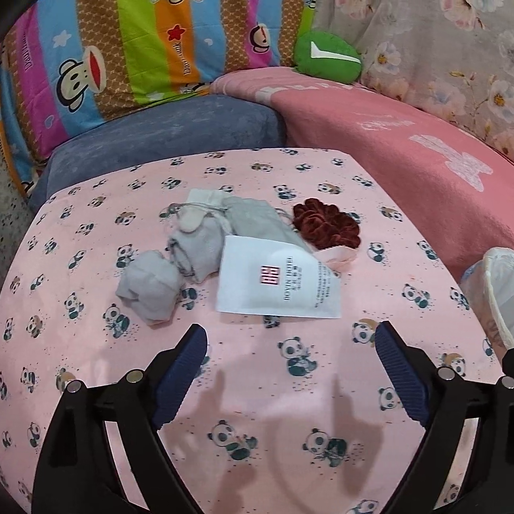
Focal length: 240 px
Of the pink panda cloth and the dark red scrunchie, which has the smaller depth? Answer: In the comparison between the pink panda cloth and the dark red scrunchie, the closer to the camera is the pink panda cloth.
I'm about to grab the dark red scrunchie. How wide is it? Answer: The dark red scrunchie has a width of 72 mm.
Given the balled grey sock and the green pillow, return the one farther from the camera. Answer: Measured from the camera, the farther of the balled grey sock and the green pillow is the green pillow.
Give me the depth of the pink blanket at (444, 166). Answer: The range from the camera to the pink blanket is 395 mm.
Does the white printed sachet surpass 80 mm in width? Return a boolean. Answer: false
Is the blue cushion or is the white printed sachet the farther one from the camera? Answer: Between the blue cushion and the white printed sachet, the more distant from the lens is the blue cushion.
